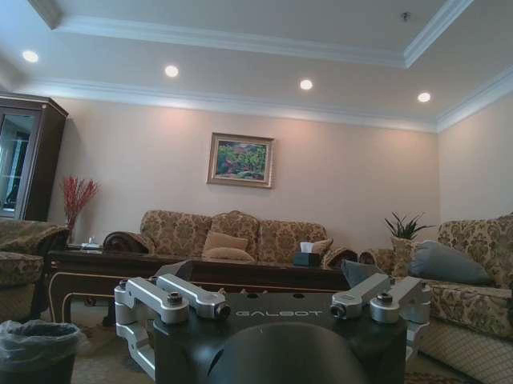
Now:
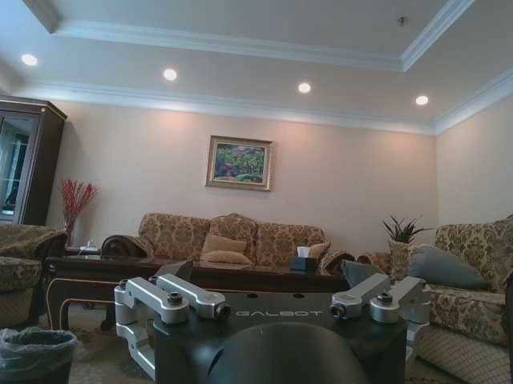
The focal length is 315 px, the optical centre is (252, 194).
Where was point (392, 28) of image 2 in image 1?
[395, 24]
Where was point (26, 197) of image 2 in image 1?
[27, 194]
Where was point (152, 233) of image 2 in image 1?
[154, 230]
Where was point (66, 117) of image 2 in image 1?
[67, 114]
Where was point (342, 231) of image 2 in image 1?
[344, 229]
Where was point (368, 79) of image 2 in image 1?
[370, 76]
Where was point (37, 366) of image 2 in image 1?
[40, 358]
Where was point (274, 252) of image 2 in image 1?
[276, 249]
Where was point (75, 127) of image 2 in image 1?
[76, 124]
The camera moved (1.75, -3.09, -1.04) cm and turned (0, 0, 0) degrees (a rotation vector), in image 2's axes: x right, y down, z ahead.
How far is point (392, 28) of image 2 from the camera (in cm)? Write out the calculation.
In image 1: (395, 24)
Lens distortion: small
With the camera's turn undone = (395, 24) rotated by (0, 0, 0) degrees = (395, 24)
Shift in y = 24 - 28 = -4 px, too small to triangulate
Depth ≈ 273.3 cm
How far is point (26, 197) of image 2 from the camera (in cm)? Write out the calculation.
In image 1: (27, 194)
Lens distortion: small
With the camera's turn undone = (27, 194) rotated by (0, 0, 0) degrees = (27, 194)
Shift in y = 194 - 197 = -3 px, too small to triangulate
Depth ≈ 322.0 cm
